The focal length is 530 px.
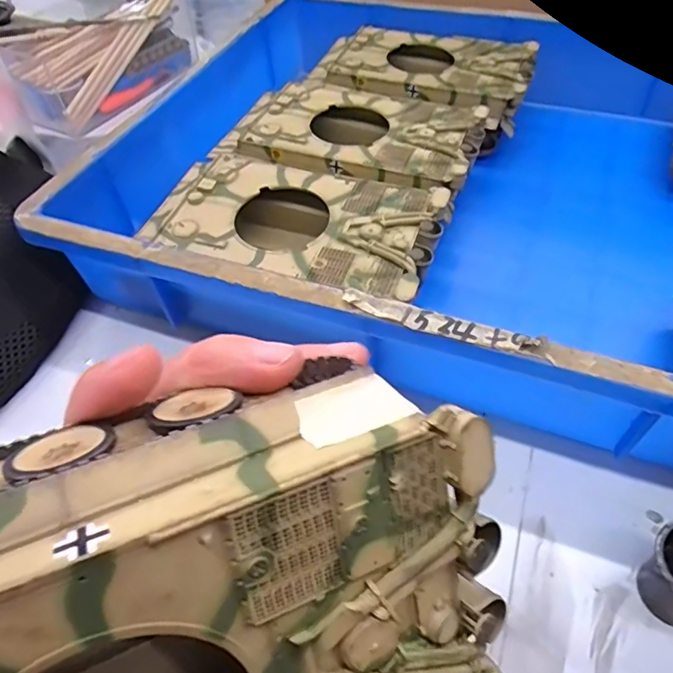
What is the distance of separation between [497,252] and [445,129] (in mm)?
91

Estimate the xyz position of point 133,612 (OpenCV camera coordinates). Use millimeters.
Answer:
(-35, 48, 92)

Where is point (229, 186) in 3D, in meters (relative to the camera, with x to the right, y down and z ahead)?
(-0.067, -0.093, 0.330)

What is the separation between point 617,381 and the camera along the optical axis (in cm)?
20.8

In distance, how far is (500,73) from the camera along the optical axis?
412mm

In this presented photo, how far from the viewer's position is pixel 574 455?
27.1 centimetres

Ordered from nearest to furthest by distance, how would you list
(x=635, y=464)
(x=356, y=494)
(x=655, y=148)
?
(x=356, y=494)
(x=635, y=464)
(x=655, y=148)

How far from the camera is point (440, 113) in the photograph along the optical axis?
37.7 centimetres

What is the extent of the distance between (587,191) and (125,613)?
1.369ft

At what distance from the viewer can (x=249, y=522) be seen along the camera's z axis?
99 millimetres

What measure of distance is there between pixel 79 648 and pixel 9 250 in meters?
0.264

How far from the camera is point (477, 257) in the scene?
13.90 inches

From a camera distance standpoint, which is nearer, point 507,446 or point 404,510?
point 404,510

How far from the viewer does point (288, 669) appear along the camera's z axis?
4.37 inches

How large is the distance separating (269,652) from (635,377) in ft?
0.561

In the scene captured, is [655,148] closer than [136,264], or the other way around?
[136,264]

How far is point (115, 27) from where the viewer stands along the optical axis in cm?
50.4

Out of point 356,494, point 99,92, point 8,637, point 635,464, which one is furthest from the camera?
point 99,92

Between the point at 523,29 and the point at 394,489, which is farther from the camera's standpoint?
the point at 523,29

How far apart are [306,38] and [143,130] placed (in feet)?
0.780

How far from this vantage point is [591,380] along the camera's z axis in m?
0.212

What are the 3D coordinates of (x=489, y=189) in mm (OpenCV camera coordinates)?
(115, -111, 400)

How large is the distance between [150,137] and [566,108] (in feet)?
1.169
